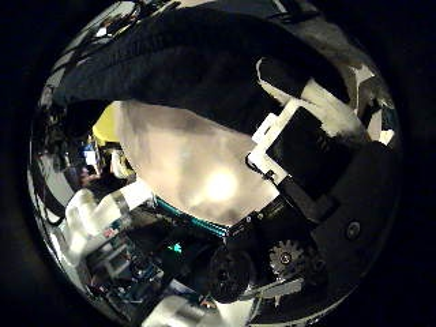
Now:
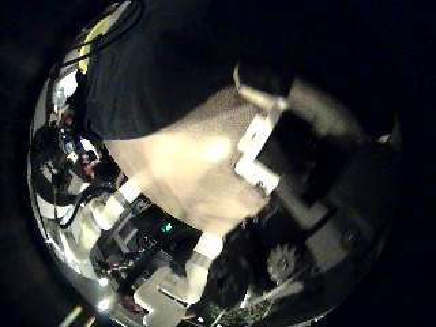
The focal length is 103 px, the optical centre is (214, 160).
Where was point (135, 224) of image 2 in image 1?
[132, 238]
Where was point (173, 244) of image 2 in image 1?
[185, 269]
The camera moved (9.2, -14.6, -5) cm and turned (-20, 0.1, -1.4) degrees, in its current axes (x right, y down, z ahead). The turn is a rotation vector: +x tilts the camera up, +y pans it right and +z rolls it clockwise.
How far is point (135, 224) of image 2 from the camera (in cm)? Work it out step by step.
In image 1: (132, 238)
Lens distortion: too large to triangulate
Depth ≈ 38.3 cm
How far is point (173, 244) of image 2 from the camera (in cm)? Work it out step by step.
In image 1: (185, 269)
Lens distortion: too large to triangulate
Depth ≈ 36.3 cm
